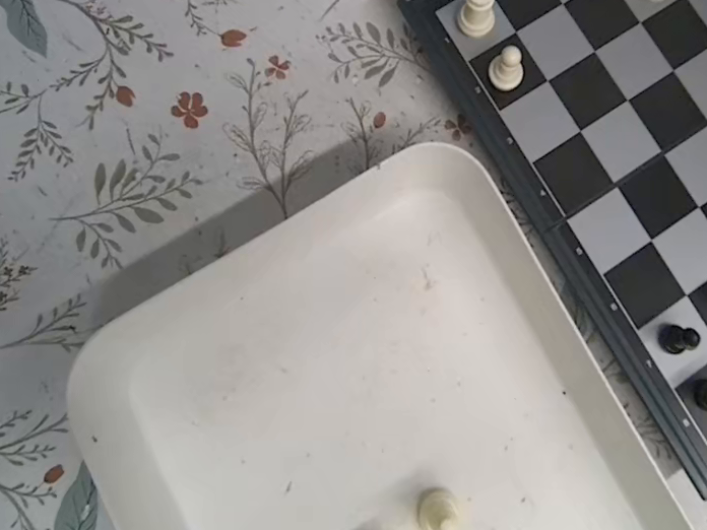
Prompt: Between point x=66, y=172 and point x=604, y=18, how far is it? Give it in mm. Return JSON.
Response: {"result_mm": 262}

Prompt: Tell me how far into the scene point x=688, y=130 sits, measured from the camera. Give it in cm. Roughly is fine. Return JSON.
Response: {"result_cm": 30}

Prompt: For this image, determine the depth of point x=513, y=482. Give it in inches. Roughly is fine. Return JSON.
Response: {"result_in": 12}

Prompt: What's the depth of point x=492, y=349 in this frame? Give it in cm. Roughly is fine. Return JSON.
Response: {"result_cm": 31}

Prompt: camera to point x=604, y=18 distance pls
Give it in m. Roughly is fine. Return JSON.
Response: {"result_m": 0.31}

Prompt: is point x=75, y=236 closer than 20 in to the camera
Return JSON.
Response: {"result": true}

